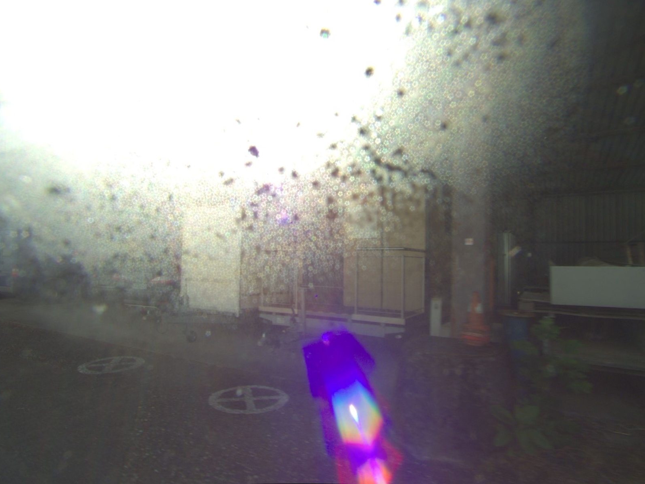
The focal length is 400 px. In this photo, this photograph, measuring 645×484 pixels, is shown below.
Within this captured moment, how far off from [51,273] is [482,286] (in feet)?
41.9

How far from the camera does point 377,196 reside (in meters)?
6.62

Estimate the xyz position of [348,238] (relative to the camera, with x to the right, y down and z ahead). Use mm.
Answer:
(438, -61, 6875)

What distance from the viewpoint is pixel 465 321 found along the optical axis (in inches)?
330

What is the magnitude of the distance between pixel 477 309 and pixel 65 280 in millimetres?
12909

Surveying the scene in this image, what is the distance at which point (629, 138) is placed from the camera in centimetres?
1107

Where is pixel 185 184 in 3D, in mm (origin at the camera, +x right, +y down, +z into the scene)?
(-6447, -2578, 18291)

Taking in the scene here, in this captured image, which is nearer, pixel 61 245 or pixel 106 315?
pixel 106 315

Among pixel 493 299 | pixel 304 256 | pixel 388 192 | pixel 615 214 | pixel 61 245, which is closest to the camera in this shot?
pixel 493 299

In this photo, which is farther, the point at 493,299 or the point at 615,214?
the point at 615,214

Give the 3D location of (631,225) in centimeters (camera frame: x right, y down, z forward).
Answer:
(1112, -56, 1500)

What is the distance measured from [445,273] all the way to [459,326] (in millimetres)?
2029

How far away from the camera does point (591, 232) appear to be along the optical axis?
15568 mm

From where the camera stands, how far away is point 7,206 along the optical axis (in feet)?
83.1

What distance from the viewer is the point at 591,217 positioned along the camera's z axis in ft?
51.2

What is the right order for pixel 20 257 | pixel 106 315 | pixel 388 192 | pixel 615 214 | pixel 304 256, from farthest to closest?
pixel 615 214
pixel 20 257
pixel 106 315
pixel 304 256
pixel 388 192

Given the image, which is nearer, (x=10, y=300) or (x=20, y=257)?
(x=20, y=257)

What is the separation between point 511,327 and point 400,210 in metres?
4.75

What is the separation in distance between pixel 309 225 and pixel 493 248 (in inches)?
149

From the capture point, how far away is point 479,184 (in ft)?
12.9

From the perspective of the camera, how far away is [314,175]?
726 cm

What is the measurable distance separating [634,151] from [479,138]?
1098 cm

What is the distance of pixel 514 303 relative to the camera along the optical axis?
14.4 metres
